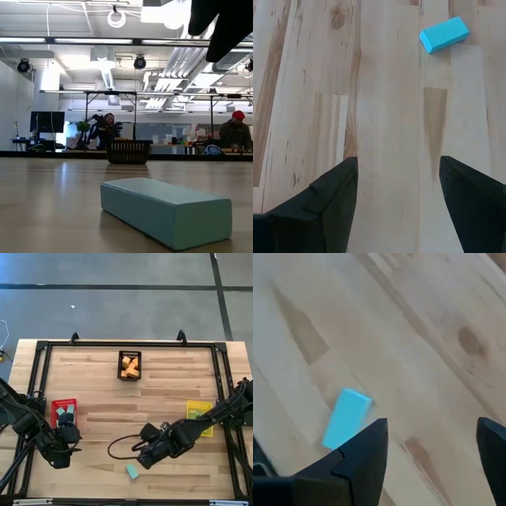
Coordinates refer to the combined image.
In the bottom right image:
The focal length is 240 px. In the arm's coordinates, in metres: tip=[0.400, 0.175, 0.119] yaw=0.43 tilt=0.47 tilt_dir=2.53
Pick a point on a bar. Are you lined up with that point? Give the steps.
Bar: pixel (346, 417)
Where the gripper would land: (456, 411)
Gap right in the image ~ -0.106 m
Gap up in the image ~ -0.008 m
Image right, in the arm's axes = (cos(yaw), sin(yaw)) = (cos(0.43), sin(0.43)) = (0.909, 0.417)
Image up, in the arm's axes = (-sin(yaw), cos(yaw)) = (-0.417, 0.909)
Move = gap right * image right + gap up * image up = -0.106 * (0.909, 0.417) + (-0.008) * (-0.417, 0.909) = (-0.093, -0.051) m
New position = tip + move = (0.400, 0.175) + (-0.093, -0.051) = (0.307, 0.124) m
Length of the move = sqrt((-0.093)**2 + (-0.051)**2) = 0.106 m
Lined up (within 0.02 m)? 0.106 >= 0.02, so no
